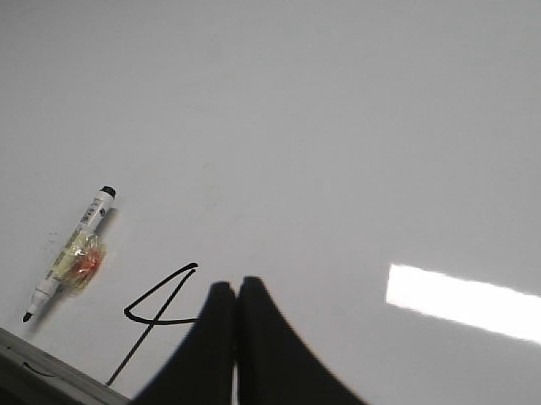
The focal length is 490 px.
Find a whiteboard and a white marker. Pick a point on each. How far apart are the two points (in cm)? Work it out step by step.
Whiteboard: pixel (305, 123), depth: about 45.8 cm
White marker: pixel (49, 284), depth: about 39.9 cm
Offset across the image: about 25.6 cm
Depth offset = 45.8 - 39.9 = 5.9 cm
Total distance = sqrt(offset across the image^2 + depth offset^2) = sqrt(25.6^2 + 5.9^2) = 26.3 cm
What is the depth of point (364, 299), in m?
0.34
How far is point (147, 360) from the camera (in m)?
0.36
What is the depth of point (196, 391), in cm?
7.0
